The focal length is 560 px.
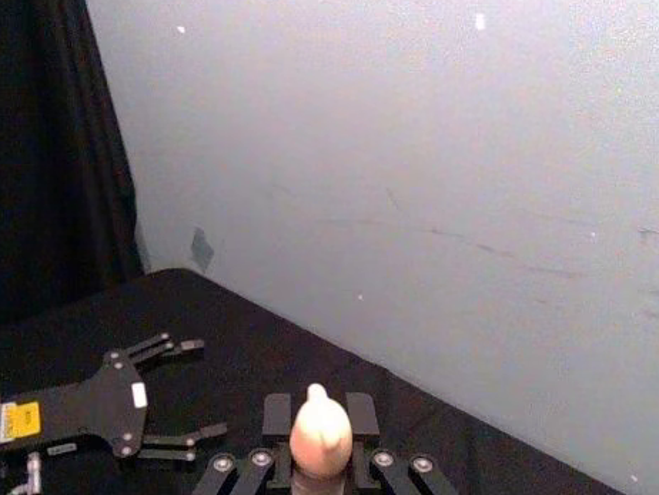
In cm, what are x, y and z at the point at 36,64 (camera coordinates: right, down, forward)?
(-47.1, -29.4, 86.1)

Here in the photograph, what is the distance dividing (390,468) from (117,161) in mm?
910

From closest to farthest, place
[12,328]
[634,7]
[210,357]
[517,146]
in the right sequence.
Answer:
[634,7] → [517,146] → [210,357] → [12,328]

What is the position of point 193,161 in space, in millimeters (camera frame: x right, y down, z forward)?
(-196, -123, 791)

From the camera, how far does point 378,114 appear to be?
1.705 ft

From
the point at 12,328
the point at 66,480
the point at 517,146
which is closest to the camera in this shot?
the point at 517,146

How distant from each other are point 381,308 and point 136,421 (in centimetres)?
29.9

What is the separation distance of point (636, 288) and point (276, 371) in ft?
1.230

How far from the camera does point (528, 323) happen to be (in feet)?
1.572

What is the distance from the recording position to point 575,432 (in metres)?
0.482

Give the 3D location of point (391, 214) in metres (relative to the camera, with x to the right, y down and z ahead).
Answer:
(0.059, -0.032, 0.549)

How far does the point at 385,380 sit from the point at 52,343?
1.450 feet

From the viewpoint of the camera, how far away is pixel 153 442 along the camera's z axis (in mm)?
373

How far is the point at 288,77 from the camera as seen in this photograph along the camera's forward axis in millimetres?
589

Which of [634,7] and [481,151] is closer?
[634,7]

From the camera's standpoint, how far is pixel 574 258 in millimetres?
431

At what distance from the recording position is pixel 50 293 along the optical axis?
967 millimetres

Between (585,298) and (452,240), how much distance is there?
11.8cm

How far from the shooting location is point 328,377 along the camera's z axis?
617 mm

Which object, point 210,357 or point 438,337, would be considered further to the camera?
point 210,357

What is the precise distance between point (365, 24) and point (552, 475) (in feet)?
1.357

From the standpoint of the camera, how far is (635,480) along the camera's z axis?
45.7 centimetres
